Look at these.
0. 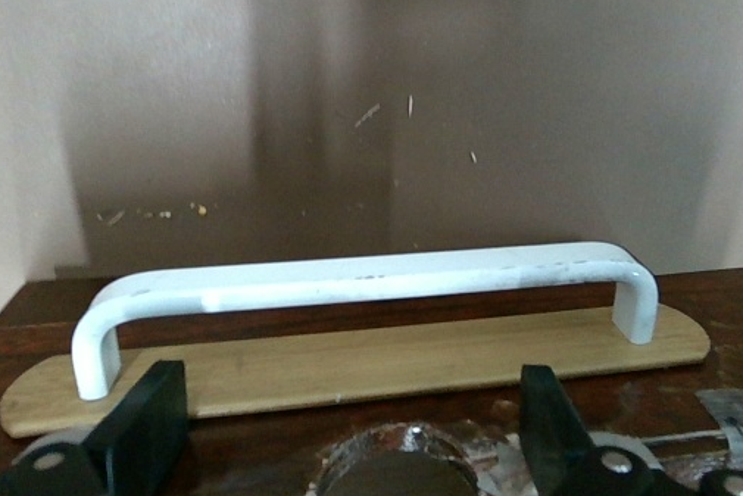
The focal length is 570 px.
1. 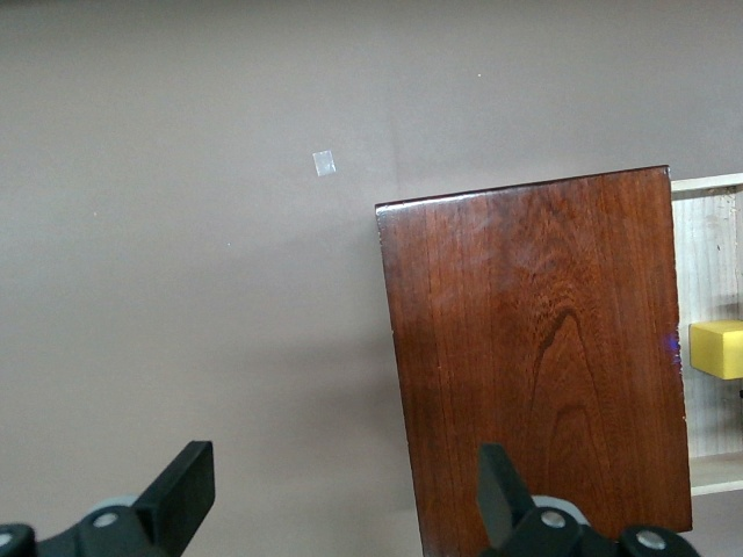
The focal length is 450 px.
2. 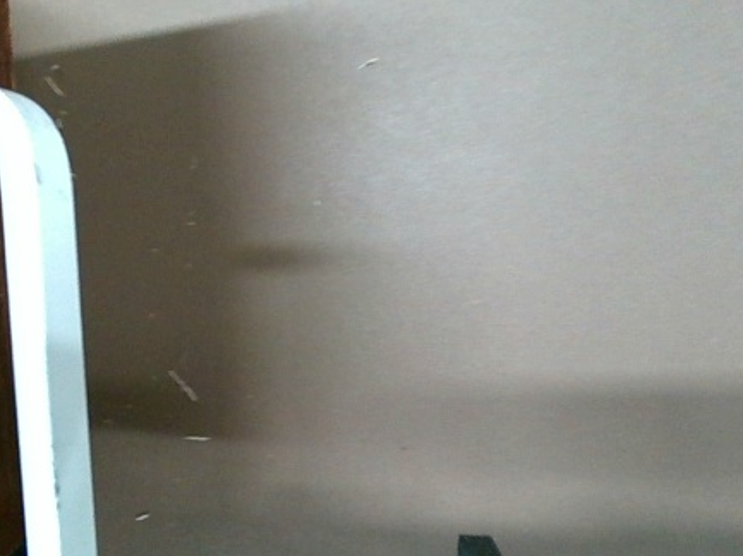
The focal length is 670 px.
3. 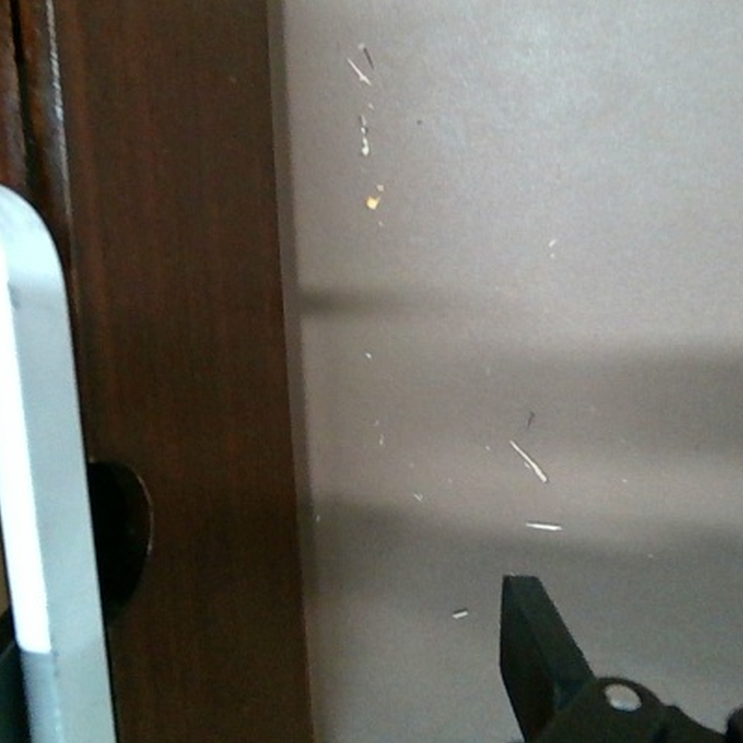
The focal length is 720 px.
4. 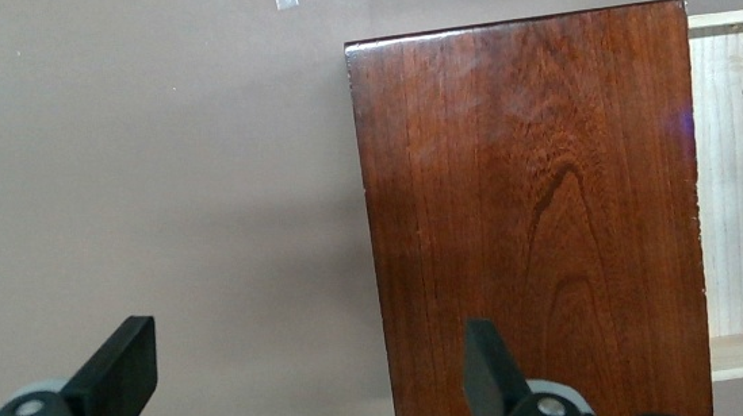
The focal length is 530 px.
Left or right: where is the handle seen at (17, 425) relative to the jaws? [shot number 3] left
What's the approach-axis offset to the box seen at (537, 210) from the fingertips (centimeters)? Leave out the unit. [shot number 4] 23.7
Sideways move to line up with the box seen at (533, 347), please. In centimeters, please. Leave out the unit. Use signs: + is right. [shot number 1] 15.1
